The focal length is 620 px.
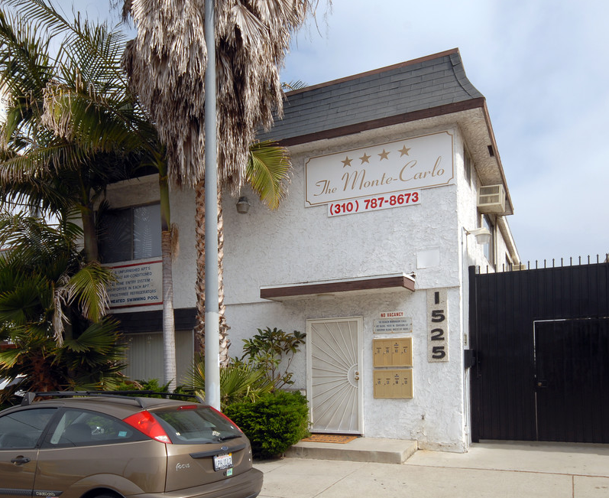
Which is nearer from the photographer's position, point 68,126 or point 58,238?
point 68,126

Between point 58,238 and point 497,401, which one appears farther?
point 58,238

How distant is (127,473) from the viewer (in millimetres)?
5141

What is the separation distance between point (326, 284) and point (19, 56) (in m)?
6.90

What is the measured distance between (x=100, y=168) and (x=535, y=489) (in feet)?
31.9

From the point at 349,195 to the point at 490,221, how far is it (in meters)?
5.11

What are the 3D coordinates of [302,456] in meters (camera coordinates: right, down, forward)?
(-0.04, 3.13, 9.34)

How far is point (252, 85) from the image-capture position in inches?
388

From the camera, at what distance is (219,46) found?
9.71 metres

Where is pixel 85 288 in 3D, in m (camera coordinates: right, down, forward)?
(-3.91, 0.69, 10.91)

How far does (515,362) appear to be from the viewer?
34.1ft

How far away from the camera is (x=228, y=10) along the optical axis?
9.43m

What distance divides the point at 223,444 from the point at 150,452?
789 millimetres

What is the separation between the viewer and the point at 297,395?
9924 mm

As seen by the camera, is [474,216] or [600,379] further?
[474,216]

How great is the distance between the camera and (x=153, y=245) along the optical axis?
12.9m

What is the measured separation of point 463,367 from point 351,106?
4.81 meters

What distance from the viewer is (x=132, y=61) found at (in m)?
10.2

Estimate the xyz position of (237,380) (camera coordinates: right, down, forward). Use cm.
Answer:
(-105, 204, 958)

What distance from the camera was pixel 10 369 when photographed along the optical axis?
10.8 metres

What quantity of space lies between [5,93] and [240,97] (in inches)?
182
